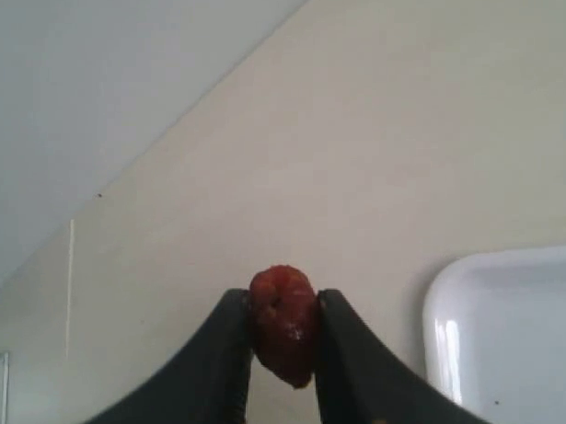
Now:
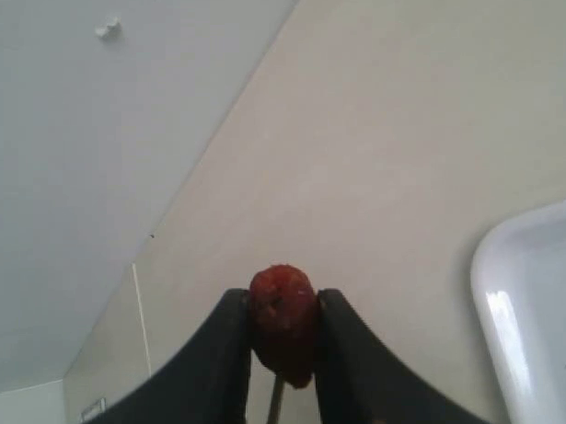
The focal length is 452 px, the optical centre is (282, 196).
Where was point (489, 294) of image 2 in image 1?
[438, 323]
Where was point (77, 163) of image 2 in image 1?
[40, 104]
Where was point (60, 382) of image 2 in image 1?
out of view
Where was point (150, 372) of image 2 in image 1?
[67, 334]
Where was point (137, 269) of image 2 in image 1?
[75, 227]
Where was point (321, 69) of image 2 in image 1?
[318, 70]
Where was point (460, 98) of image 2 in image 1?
[450, 132]
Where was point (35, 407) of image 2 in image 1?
out of view
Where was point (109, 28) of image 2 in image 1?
out of view
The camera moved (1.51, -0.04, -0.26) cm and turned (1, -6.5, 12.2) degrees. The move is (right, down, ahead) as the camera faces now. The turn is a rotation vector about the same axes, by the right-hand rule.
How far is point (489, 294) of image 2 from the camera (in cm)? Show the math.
Match in image 1: (438, 323)
Lens distortion: small
Corrected for the turn = (438, 323) rotated by (-1, 6.5, -12.2) degrees = (525, 295)
Shift in x = 525 - 489 = 36 px
Pixels from centre = 525 - 282 = 243 px
Depth = (focal length * move right - pixels from centre * move ahead) / shift = (452 * 1.51 - 243 * (-0.26)) / 36 = (682.52 - (-63.18)) / 36 = 745.7 / 36 = 20.7 cm
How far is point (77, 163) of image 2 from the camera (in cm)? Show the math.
Match in image 1: (40, 104)
Lens distortion: small
Corrected for the turn = (40, 104) rotated by (-1, 6.5, -12.2) degrees = (91, 162)
Shift in x = 91 - 77 = 14 px
Pixels from centre = 91 - 282 = -191 px
Depth = (focal length * move right - pixels from centre * move ahead) / shift = (452 * 1.51 - (-191) * (-0.26)) / 14 = (682.52 - 49.66) / 14 = 632.86 / 14 = 45.2 cm
